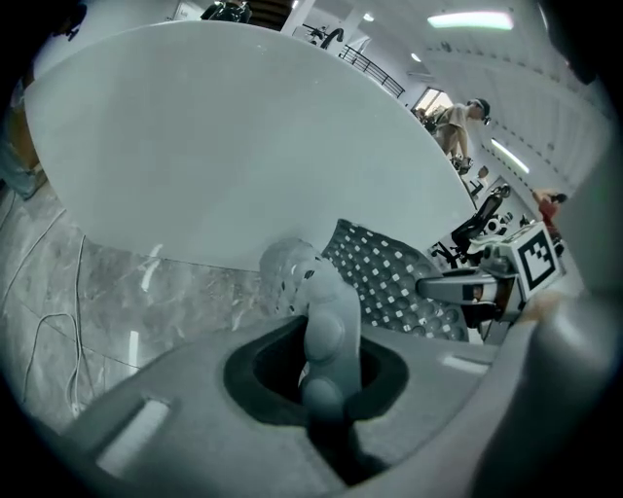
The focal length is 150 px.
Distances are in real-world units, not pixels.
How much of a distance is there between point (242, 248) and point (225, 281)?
0.14 m

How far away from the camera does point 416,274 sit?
17.2cm

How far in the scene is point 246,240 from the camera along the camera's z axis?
0.33 meters

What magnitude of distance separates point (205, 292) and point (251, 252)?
0.19 m

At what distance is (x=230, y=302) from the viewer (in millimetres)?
380

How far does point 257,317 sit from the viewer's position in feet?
1.29

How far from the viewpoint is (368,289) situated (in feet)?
0.69

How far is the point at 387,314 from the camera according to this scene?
7.40 inches

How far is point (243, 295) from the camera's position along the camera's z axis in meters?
0.41

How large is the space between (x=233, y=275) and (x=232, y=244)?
14.4 cm

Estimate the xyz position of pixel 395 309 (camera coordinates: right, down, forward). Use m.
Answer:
(0.118, 0.089, 0.182)

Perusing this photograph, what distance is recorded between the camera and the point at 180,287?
0.33m

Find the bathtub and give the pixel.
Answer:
(243, 136)

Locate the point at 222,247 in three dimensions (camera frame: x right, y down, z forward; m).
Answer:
(-0.224, 0.002, 0.335)

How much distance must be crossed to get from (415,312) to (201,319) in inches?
18.79
